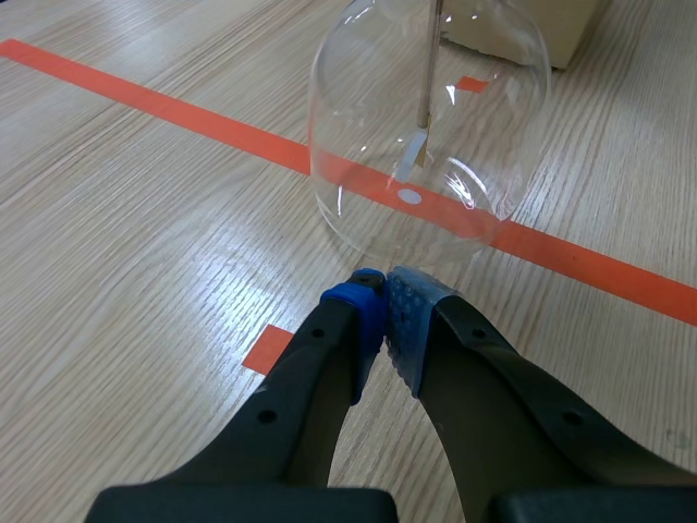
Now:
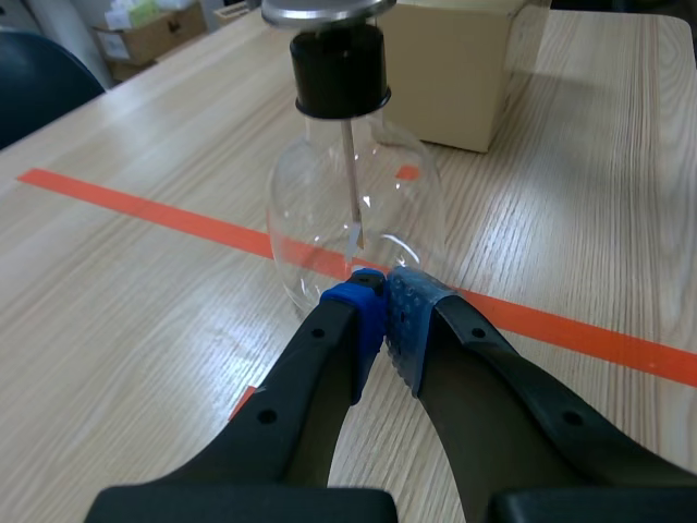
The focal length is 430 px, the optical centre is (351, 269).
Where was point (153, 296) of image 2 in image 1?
[151, 205]
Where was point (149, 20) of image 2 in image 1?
out of view
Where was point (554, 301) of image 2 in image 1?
[651, 255]
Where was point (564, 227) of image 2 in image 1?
[662, 167]
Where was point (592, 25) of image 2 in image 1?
out of view
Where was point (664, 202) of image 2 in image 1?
out of view
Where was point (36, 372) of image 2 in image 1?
[4, 283]
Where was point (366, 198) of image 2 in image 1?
[451, 90]
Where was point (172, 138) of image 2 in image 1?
[181, 20]
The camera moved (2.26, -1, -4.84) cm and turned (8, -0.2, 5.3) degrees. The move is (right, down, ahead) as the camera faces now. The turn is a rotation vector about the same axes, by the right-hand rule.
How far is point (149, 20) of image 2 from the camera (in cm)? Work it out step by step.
Match in image 1: out of view, so can't triangulate
Depth by eye: about 187.0 cm
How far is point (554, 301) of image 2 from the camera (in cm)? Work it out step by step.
Match in image 1: (651, 255)
Lens distortion: small
Corrected for the turn = (651, 255) rotated by (-8, 0.2, -5.3) degrees = (654, 287)
Shift in x = 654 - 554 = 100 px
Pixels from centre = 654 - 351 = 303 px
Depth = (focal length * move right - pixels from centre * move ahead) / shift = (430 * 2.26 - 303 * (-4.84)) / 100 = (971.8 - (-1466.52)) / 100 = 2438.32 / 100 = 24.4 cm
